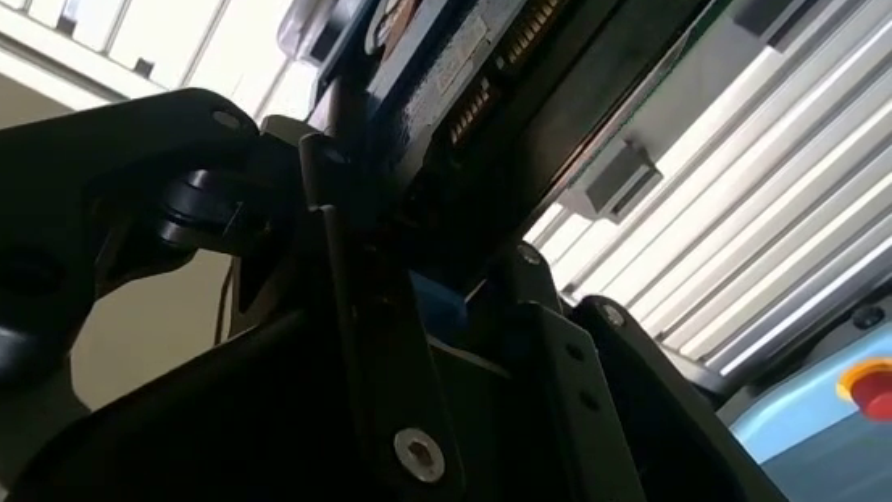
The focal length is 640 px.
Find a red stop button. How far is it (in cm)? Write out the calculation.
Position in the image: (871, 389)
Edge pixels: (871, 372), (871, 417)
Apparent size = 417 − 372 = 45 px
Actual size ≈ 2.5 cm
Distance = focal length × actual size ÷ apparent size = 640 × 2.5 ÷ 45 = 35.6 cm
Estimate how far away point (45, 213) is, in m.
0.08
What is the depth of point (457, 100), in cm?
11.6
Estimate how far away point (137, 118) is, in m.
0.10
